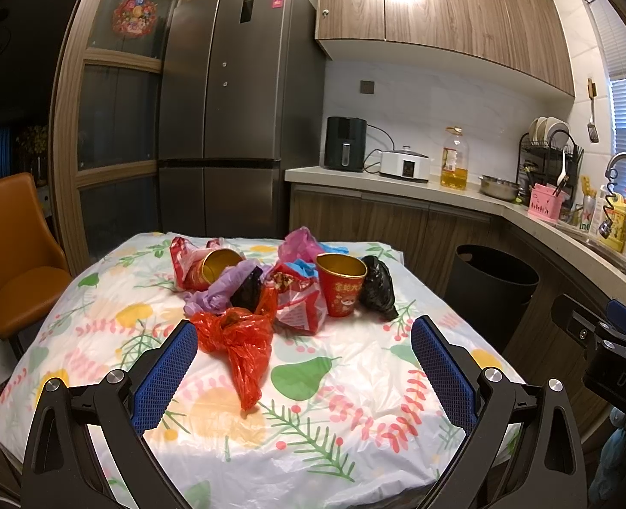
Prompt: distance camera the red-and-white snack wrapper located at (x=301, y=310)
Measure in centimetres. Just the number.
Response: 33.9

Prompt: distance camera the purple bag located at (x=221, y=287)
Measure in centimetres. Just the number.
Response: 33.2

Prompt: distance camera the crumpled red plastic bag located at (x=239, y=341)
Measure in centimetres. Just the number.
Response: 26.3

Prompt: distance camera the desk located at (x=221, y=409)
Measure in centimetres. Just the number.
Response: 22.2

Prompt: distance camera the pink bag located at (x=300, y=244)
Measure in centimetres. Just the number.
Response: 48.2

Prompt: distance camera the knotted black bag located at (x=376, y=288)
Measure in centimetres. Just the number.
Response: 36.9

